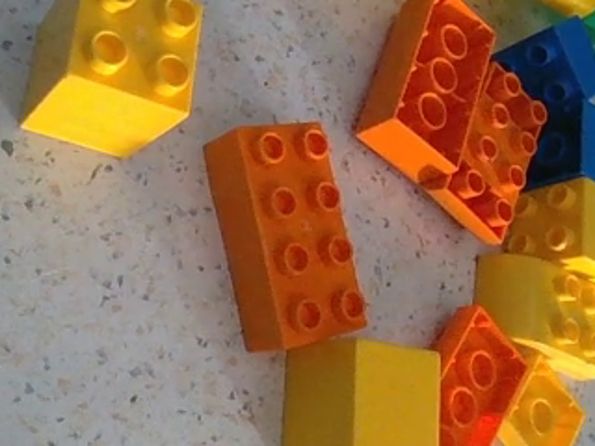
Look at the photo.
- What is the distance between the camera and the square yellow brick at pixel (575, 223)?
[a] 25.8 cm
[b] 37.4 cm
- [a]
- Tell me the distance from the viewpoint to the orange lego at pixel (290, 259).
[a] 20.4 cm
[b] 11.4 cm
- [a]
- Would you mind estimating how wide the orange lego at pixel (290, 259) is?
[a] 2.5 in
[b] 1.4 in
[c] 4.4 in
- [b]
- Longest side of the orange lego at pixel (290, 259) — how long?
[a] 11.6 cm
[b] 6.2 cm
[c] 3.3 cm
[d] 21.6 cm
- [b]
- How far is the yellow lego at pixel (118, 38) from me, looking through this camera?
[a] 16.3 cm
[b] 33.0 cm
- [a]
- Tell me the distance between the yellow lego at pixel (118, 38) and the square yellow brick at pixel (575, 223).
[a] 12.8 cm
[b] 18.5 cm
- [b]
